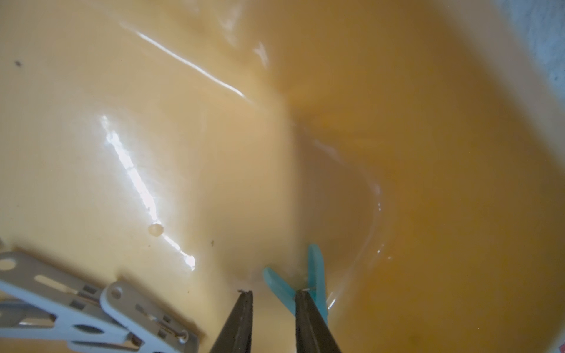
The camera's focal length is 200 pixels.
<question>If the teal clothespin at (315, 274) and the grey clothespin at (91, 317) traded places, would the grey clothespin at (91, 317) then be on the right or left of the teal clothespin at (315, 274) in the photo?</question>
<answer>Right.</answer>
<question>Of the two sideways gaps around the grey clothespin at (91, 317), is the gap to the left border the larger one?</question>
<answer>No.</answer>
